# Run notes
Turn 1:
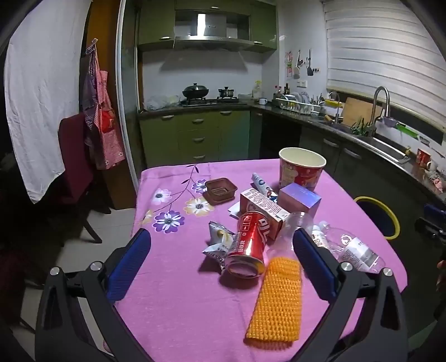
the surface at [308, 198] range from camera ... 309 mm
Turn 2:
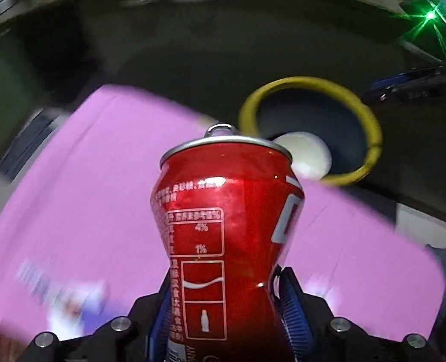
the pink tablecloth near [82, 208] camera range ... 307 mm
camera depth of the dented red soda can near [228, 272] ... 81 mm
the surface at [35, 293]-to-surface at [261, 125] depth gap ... 256 mm
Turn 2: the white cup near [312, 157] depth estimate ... 556 mm
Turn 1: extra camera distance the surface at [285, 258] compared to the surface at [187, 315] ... 52 mm
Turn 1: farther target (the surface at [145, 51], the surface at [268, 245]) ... the surface at [145, 51]
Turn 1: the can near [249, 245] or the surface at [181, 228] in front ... the can near [249, 245]
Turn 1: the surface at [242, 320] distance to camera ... 185 mm
